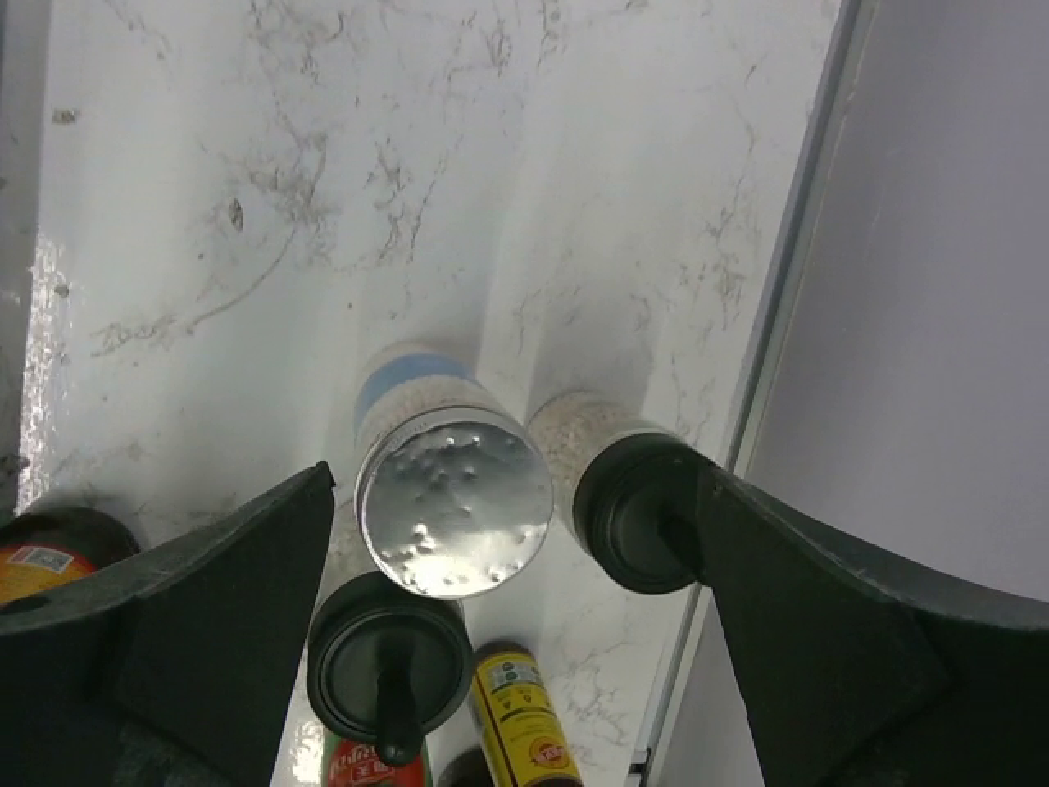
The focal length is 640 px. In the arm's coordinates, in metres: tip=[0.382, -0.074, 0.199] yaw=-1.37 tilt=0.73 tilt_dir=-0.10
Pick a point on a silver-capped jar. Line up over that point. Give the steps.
Silver-capped jar: pixel (453, 492)
Going straight down, the gripper lands at: (482, 447)
Error right in the image ≈ -0.009 m
Error up in the image ≈ -0.013 m
Image right, in the arm's axes = (cos(yaw), sin(yaw)) = (cos(-1.37), sin(-1.37)) = (0.199, -0.980)
Image up, in the arm's axes = (-sin(yaw), cos(yaw)) = (0.980, 0.199)
Move = error right × image right + error up × image up = -0.009 × (0.199, -0.980) + (-0.013) × (0.980, 0.199) = (-0.015, 0.006) m
Goal = tip + move = (0.382, -0.074) + (-0.015, 0.006) = (0.367, -0.068) m
Length of the move = √((-0.015)² + 0.006²) = 0.016 m
Already lined up (within 0.02 m)? 0.016 < 0.02, so yes
